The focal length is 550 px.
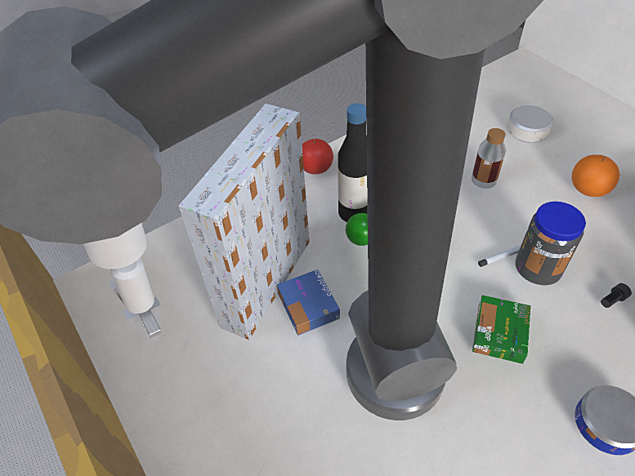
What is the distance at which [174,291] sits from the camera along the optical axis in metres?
0.909

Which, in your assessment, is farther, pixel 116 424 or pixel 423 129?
pixel 116 424

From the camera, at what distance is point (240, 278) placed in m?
0.743

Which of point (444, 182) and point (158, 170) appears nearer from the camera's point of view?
point (158, 170)

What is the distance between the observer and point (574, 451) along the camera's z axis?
72.2 cm

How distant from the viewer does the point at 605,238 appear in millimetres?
948

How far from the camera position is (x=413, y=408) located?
0.733 meters

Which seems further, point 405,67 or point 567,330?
point 567,330

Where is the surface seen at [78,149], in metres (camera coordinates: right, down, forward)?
(-0.138, -0.051, 0.315)

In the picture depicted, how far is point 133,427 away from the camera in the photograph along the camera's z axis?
30.11 inches

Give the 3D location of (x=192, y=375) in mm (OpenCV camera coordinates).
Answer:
(-186, 205, 811)

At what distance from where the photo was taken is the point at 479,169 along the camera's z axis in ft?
3.313

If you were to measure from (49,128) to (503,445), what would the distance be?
2.214 ft

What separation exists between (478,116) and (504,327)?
0.539 metres

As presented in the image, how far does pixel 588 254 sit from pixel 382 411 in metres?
0.464

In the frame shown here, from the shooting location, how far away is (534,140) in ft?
3.621

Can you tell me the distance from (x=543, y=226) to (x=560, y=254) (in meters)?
0.054
